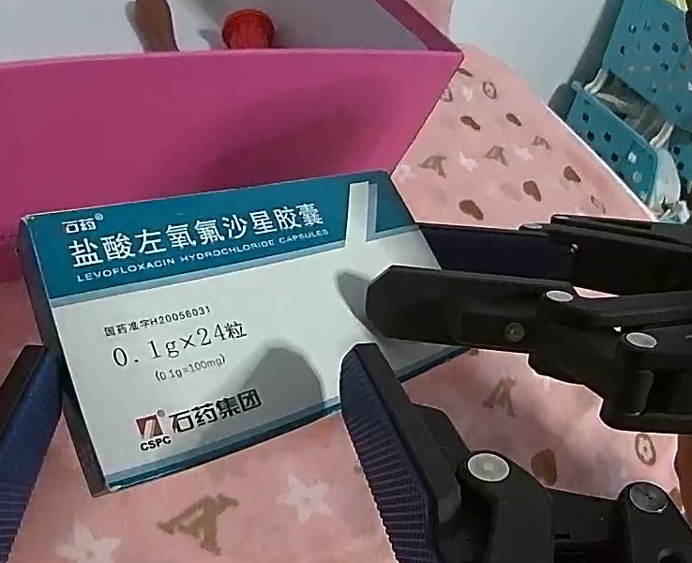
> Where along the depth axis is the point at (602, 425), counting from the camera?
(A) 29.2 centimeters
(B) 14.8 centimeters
(A) 29.2 centimeters
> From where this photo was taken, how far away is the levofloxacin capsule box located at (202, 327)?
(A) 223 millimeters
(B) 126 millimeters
(B) 126 millimeters
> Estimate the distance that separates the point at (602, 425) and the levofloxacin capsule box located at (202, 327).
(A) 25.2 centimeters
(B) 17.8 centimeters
(A) 25.2 centimeters
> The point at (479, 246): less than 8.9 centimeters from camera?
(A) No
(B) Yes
(A) No
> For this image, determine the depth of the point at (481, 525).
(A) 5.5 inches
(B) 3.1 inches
(B) 3.1 inches
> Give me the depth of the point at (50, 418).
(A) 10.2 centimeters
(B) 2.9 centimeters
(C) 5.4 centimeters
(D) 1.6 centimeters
(A) 10.2 centimeters
